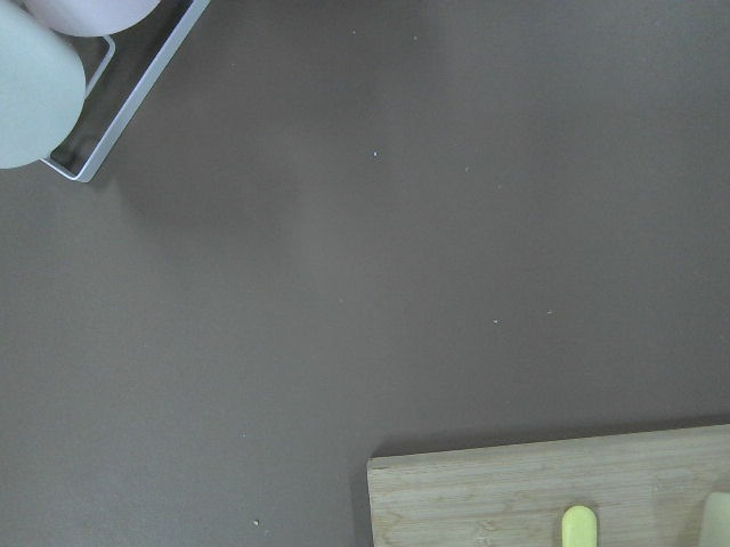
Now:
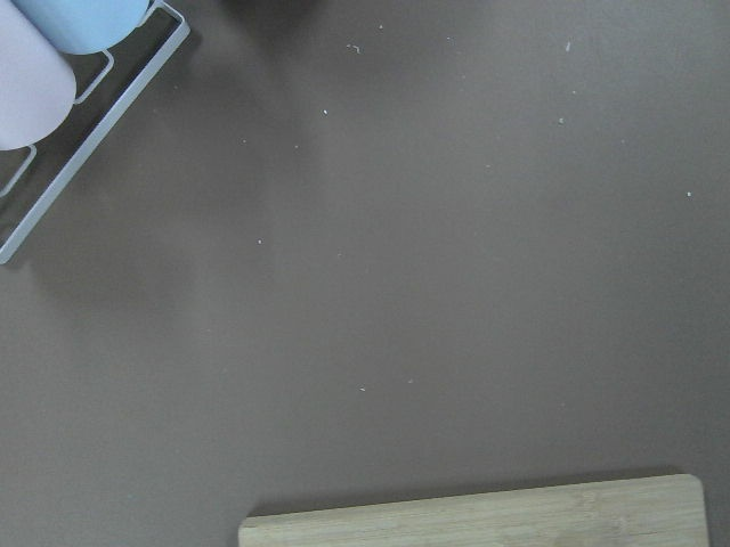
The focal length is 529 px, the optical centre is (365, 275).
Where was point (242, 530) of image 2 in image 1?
[371, 472]
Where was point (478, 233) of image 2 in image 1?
[633, 138]
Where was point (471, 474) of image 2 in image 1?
[617, 412]
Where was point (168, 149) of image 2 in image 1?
[266, 43]
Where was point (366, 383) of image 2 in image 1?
[500, 314]
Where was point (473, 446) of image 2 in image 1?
[620, 382]
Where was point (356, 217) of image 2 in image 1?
[489, 121]
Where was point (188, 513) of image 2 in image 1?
[307, 453]
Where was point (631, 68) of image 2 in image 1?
out of view
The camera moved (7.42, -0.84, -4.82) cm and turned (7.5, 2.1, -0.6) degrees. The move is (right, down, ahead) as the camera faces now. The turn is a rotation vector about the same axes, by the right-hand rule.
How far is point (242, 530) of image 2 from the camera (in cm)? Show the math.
Same point in image 1: (371, 472)
Lens distortion: small
Corrected for the turn = (371, 472) rotated by (-7.5, -2.1, 0.6) degrees = (349, 555)
Parallax in x = 349 - 242 = 107 px
Pixels from centre = 349 - 365 = -16 px
Depth = (focal length × move right - pixels from centre × move ahead) / parallax = (529 × 7.42 - (-16) × (-4.82)) / 107 = (3925.18 - 77.12) / 107 = 3848.06 / 107 = 36.0 cm
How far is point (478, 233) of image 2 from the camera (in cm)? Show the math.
Same point in image 1: (633, 138)
Lens distortion: small
Corrected for the turn = (633, 138) rotated by (-7.5, -2.1, 0.6) degrees = (604, 214)
Parallax in x = 604 - 478 = 126 px
Pixels from centre = 604 - 365 = 239 px
Depth = (focal length × move right - pixels from centre × move ahead) / parallax = (529 × 7.42 - 239 × (-4.82)) / 126 = (3925.18 - (-1151.98)) / 126 = 5077.16 / 126 = 40.3 cm
